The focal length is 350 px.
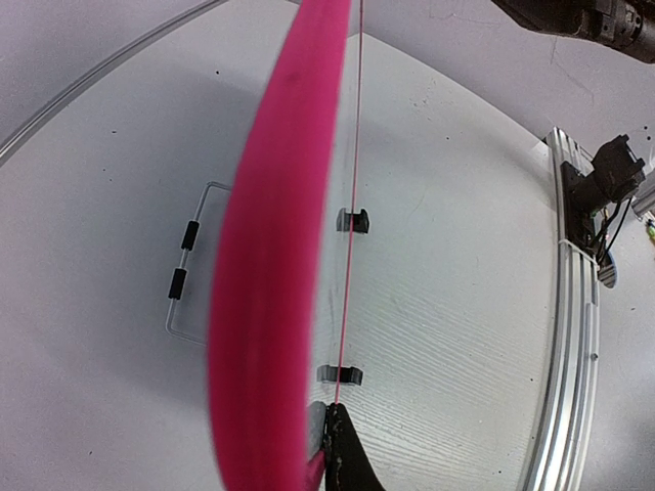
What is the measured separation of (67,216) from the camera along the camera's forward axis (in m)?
0.29

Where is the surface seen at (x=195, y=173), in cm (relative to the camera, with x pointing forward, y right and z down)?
(34.8, -13.0, -7.0)

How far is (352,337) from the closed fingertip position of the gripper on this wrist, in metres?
0.22

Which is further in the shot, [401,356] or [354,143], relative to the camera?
[354,143]

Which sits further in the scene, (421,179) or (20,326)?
(421,179)

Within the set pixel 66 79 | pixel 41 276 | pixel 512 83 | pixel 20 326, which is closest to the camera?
pixel 20 326

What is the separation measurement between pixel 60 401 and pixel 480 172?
575 mm

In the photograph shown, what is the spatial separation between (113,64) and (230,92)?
0.19 metres

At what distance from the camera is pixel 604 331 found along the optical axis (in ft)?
1.29

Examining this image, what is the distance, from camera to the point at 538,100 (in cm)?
56.8

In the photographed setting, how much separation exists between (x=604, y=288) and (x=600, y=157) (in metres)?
0.21

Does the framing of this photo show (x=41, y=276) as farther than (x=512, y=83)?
No

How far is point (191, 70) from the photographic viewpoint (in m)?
0.42

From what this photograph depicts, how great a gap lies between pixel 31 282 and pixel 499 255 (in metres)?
0.53

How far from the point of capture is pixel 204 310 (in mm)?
287

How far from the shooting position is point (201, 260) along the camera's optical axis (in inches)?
12.08

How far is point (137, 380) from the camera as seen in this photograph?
244 mm

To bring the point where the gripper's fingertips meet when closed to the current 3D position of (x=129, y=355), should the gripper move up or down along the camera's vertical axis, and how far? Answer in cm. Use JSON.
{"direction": "down", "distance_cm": 4.5}

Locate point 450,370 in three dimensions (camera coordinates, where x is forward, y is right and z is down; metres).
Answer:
(0.318, 0.133, 0.132)

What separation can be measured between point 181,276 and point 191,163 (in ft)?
0.43

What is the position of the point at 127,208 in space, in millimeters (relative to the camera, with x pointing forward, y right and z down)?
(310, -190, -31)

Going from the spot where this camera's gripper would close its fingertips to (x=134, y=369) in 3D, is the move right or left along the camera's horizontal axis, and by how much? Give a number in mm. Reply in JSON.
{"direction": "left", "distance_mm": 153}

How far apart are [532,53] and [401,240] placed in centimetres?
48.2

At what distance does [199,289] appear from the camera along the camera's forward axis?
0.29m

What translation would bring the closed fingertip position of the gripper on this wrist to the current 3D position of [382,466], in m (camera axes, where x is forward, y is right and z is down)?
(0.165, 0.055, 0.149)

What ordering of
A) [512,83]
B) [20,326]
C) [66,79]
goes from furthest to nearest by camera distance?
[512,83]
[66,79]
[20,326]

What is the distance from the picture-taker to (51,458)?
0.618ft
